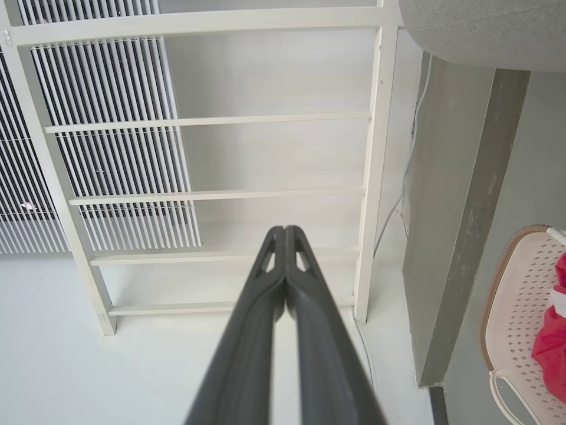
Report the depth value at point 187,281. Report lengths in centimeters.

approx. 98.8 centimeters

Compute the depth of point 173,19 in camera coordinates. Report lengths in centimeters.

approx. 60.2 centimeters

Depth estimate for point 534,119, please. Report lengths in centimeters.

approx. 52.7 centimeters

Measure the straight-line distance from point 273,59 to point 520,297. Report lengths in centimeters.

approx. 82.2 centimeters

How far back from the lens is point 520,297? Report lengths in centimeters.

approx. 47.1 centimeters

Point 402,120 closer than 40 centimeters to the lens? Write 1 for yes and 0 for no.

0

